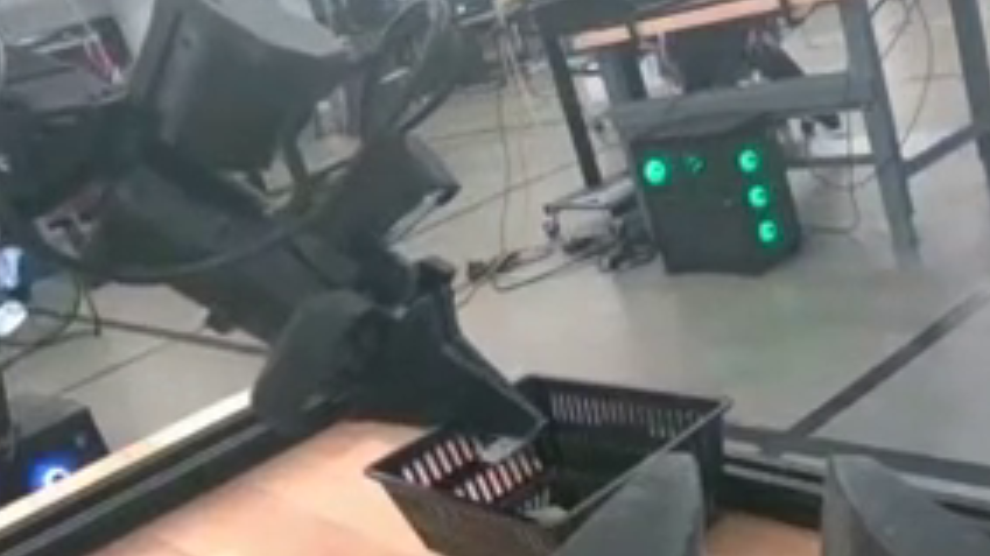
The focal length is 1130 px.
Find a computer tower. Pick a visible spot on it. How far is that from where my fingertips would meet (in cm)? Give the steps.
Where the fingertips would meet: at (753, 520), depth ≈ 10.9 cm
Computer tower: at (708, 162), depth ≈ 382.3 cm
Forward = object depth - fingertip depth = 382.3 - 10.9 = 371.4 cm
Right of the fingertips ≈ 20.9 cm
Down from the fingertips ≈ -57.9 cm
Distance = sqrt(forward^2 + right^2 + down^2) = sqrt(371.4^2 + 20.9^2 + (-57.9)^2) = 376.5 cm
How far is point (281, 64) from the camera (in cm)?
45.8
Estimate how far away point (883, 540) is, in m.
0.087
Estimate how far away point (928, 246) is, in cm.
362.1
